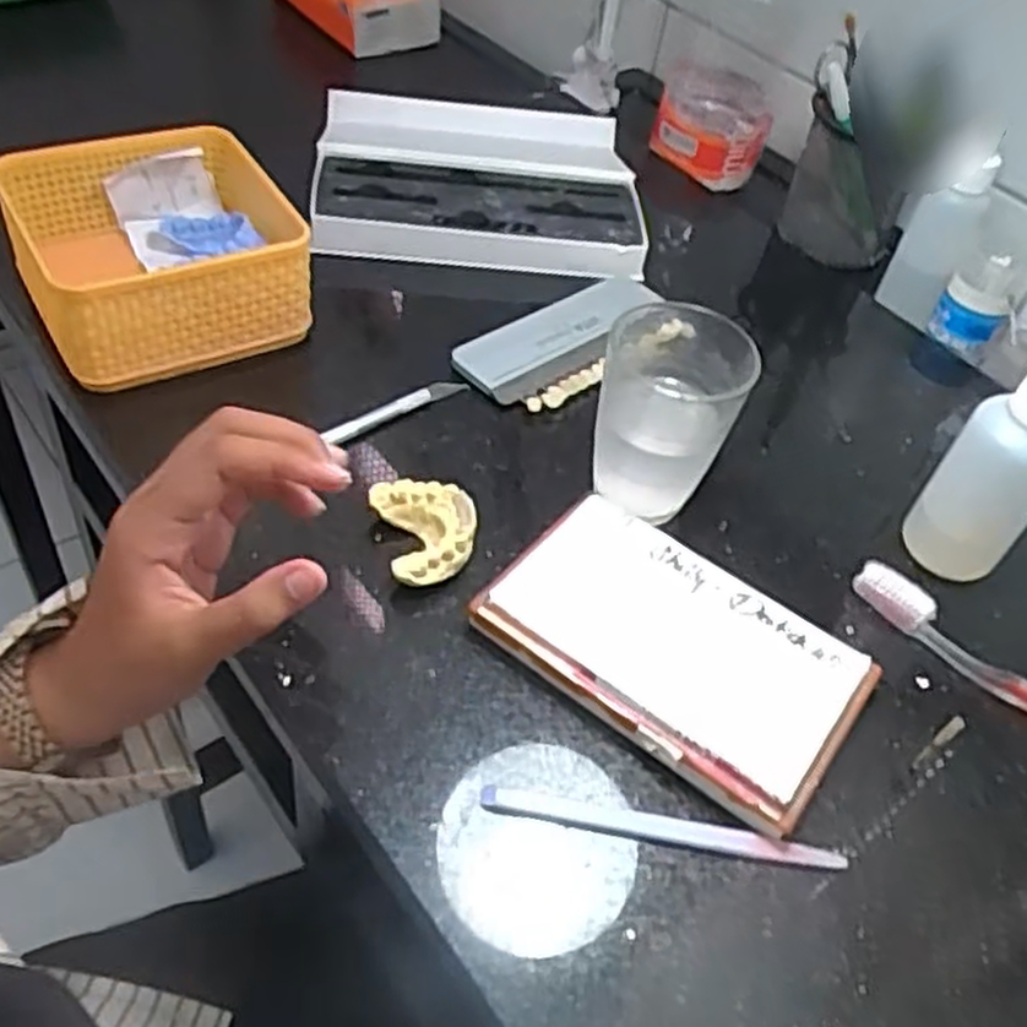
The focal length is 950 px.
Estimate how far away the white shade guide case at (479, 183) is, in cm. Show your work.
Opposite edges: (313, 169), (640, 204)
Real size across the line of sight ≈ 23.0 cm
Size in the image = √((640 − 313)² + (204 − 169)²) = 329 px
Depth = focal length × real size / size in the image = 950 × 23.0 / 329 = 66.4 cm
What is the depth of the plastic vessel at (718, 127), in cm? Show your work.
Opposite edges: (736, 71), (691, 179)
Real size across the line of sight ≈ 9.2 cm
Size in the image = √((736 − 691)² + (179 − 71)²) = 117 px
Depth = focal length × real size / size in the image = 950 × 9.2 / 117 = 74.7 cm
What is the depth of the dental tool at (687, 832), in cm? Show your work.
Opposite edges: (480, 797), (849, 864)
Real size across the line of sight ≈ 14.4 cm
Size in the image = √((849 − 480)² + (864 − 797)²) = 375 px
Depth = focal length × real size / size in the image = 950 × 14.4 / 375 = 36.5 cm
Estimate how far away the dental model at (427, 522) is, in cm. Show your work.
Opposite edges: (369, 507), (476, 507)
Real size across the line of sight ≈ 4.9 cm
Size in the image = 476 − 369 = 107 px
Depth = focal length × real size / size in the image = 950 × 4.9 / 107 = 43.5 cm
